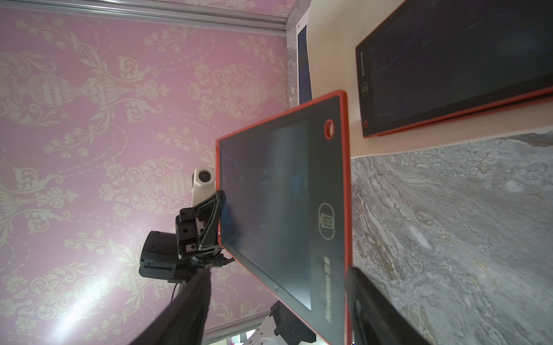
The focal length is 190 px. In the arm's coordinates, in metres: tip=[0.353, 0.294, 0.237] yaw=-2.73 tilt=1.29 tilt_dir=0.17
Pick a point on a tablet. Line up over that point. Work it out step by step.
Tablet: at (283, 161)
Spot straight below the gripper: (540, 218)
Error right in the image ≈ -0.077 m
Error up in the image ≈ 0.040 m
Image right, in the arm's axes = (cos(yaw), sin(yaw)) = (cos(-2.73), sin(-2.73)) = (-0.916, -0.400)
Image up, in the arm's axes = (-sin(yaw), cos(yaw)) = (0.400, -0.916)
Move = error right · image right + error up · image up = -0.077 · (-0.916, -0.400) + 0.040 · (0.400, -0.916) = (0.087, -0.006) m
Target = tip + move = (0.353, 0.294) + (0.087, -0.006) = (0.440, 0.288) m
Length of the move = √(0.087² + (-0.006)²) = 0.087 m
Already lined up (within 0.02 m)? 0.087 ≥ 0.02, so no
